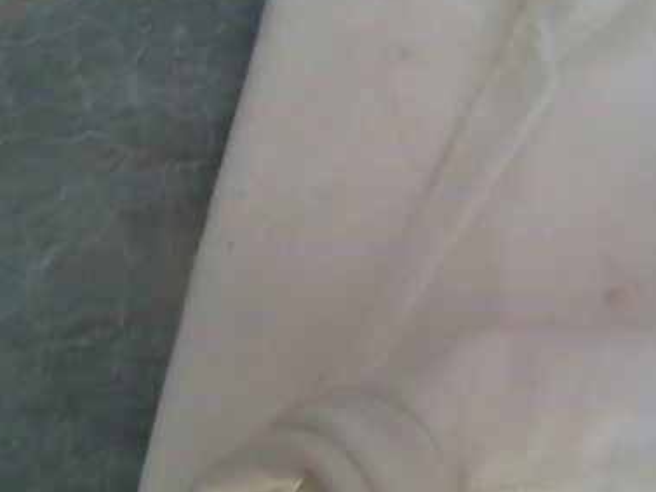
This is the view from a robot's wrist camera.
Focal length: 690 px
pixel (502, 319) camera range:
17 centimeters
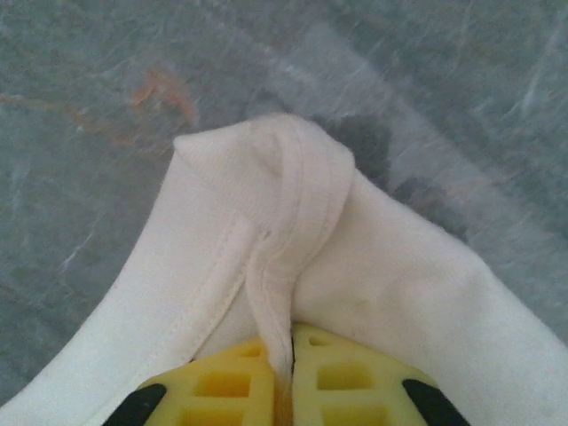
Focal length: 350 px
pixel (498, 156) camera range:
8 centimeters
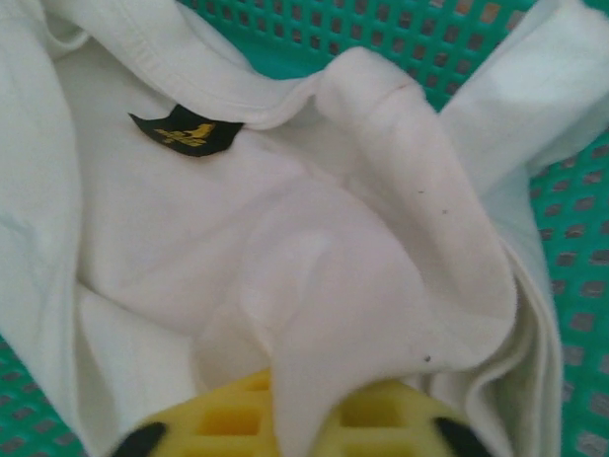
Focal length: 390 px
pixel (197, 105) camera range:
18 centimeters
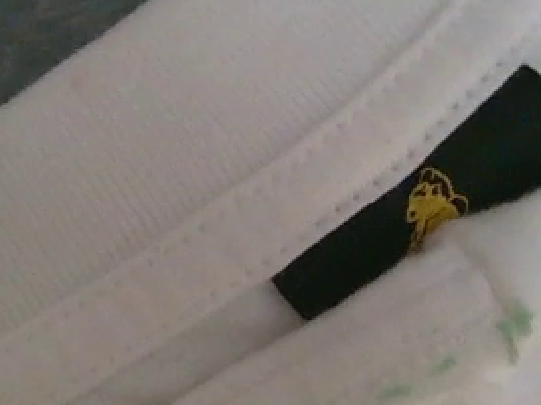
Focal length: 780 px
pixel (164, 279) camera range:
9 centimeters
